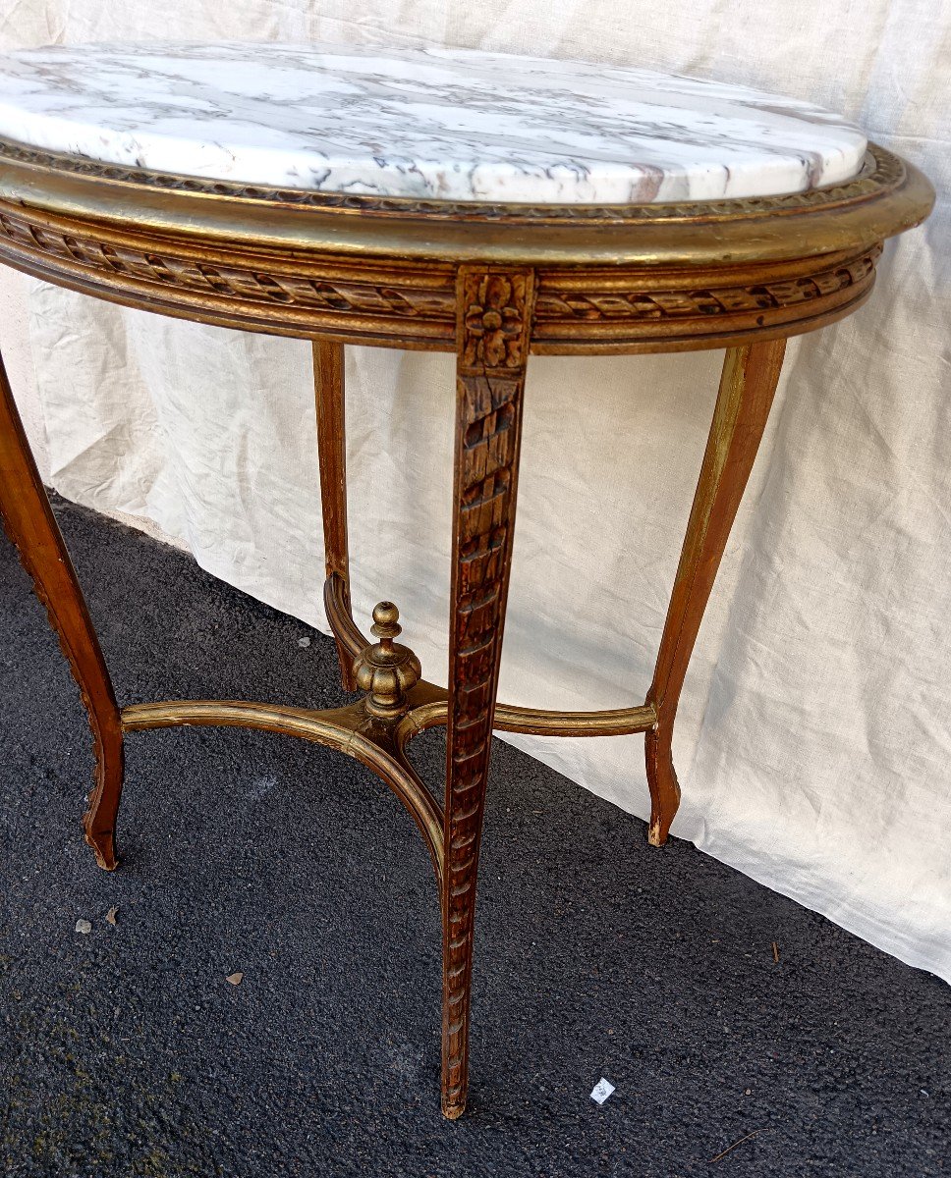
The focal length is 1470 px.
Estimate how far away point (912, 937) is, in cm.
154.2
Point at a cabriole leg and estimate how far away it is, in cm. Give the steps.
Location: (477, 608)
Edges: (448, 1114), (495, 272)
Size in the image = sqrt((495 - 448)**2 + (1114 - 272)**2) = 843 px
Actual size ~ 62.8 cm
Distance from the camera = focal length * actual size / size in the image = 1470 * 62.8 / 843 = 109.5 cm
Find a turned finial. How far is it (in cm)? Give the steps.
Location: (387, 666)
Edges: (387, 601), (387, 718)
Size in the image = 718 - 601 = 117 px
Actual size ~ 12.3 cm
Distance from the camera = focal length * actual size / size in the image = 1470 * 12.3 / 117 = 154.5 cm
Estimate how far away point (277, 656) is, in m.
1.904
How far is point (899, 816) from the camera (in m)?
1.531
